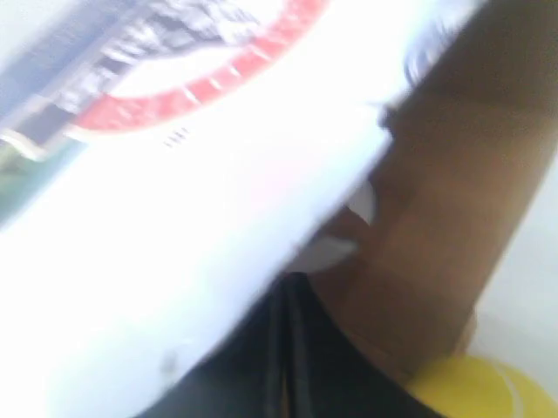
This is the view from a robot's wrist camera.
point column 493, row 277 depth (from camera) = 0.212m
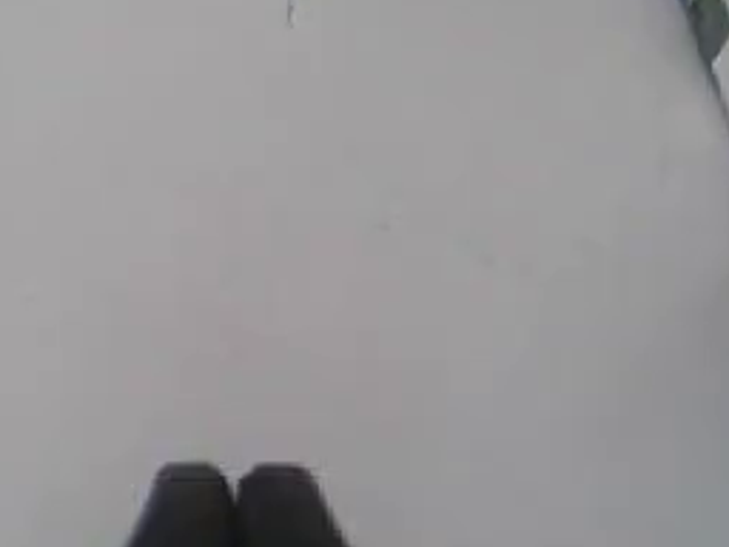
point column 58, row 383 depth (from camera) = 0.310m
